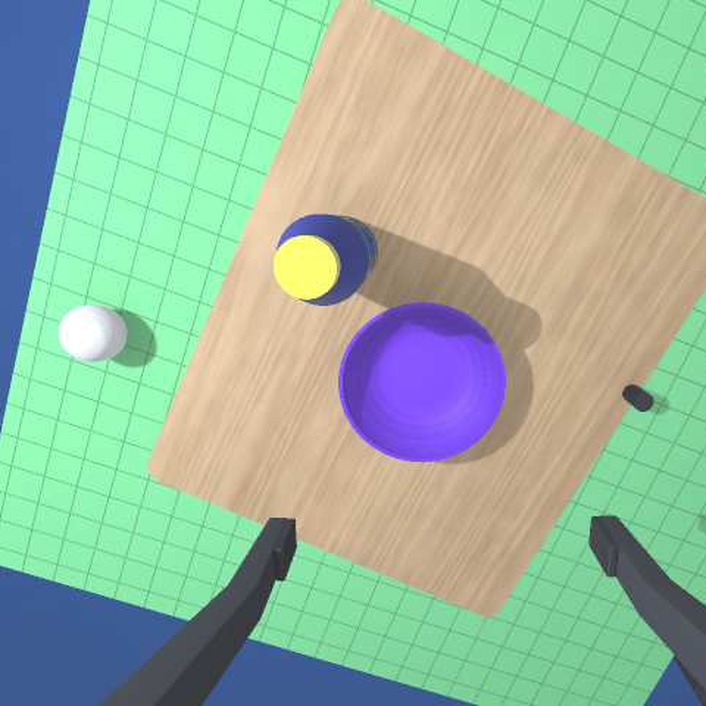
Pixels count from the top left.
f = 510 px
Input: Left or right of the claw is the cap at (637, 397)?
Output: right
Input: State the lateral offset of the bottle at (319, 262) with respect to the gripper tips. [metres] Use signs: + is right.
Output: -0.053
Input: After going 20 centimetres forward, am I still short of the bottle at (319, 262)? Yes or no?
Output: No
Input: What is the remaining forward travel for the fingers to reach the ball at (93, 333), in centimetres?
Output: 22.5
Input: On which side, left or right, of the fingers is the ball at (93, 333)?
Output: left
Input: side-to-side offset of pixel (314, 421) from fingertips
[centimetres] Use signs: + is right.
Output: -9.1
